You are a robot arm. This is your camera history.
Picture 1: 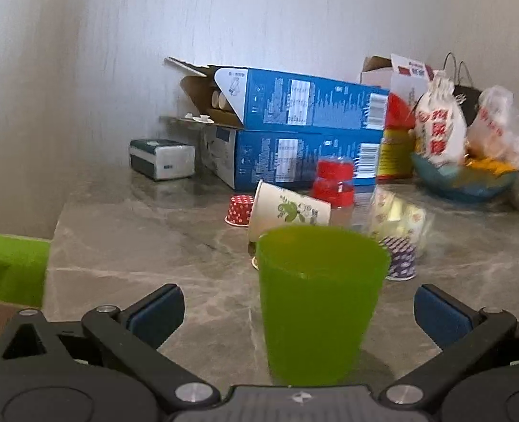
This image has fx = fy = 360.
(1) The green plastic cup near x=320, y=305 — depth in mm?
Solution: 159 millimetres
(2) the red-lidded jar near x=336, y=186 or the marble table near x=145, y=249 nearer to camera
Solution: The marble table
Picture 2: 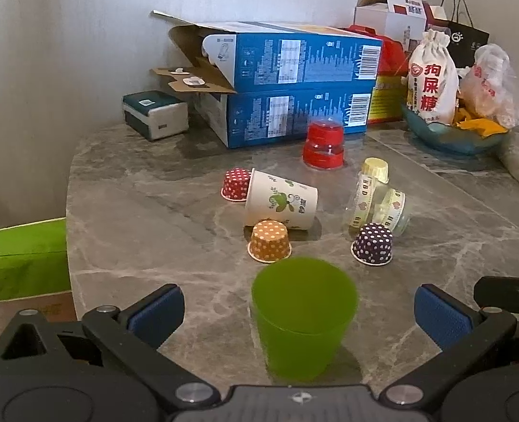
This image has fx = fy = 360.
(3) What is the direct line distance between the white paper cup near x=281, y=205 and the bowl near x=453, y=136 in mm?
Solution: 399 millimetres
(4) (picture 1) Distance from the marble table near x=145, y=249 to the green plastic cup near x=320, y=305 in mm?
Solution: 244 millimetres
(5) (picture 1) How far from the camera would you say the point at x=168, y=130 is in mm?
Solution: 746 millimetres
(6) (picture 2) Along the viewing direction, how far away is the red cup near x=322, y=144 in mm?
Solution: 532 millimetres
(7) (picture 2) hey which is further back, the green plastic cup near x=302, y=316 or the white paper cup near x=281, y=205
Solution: The white paper cup
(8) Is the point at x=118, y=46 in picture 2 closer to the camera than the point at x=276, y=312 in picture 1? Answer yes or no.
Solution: No
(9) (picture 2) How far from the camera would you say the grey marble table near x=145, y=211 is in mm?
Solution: 447 millimetres
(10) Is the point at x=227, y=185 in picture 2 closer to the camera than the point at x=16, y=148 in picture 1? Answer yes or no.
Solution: Yes
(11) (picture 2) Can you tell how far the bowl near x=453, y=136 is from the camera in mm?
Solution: 572 millimetres
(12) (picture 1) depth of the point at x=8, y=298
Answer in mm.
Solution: 334 millimetres
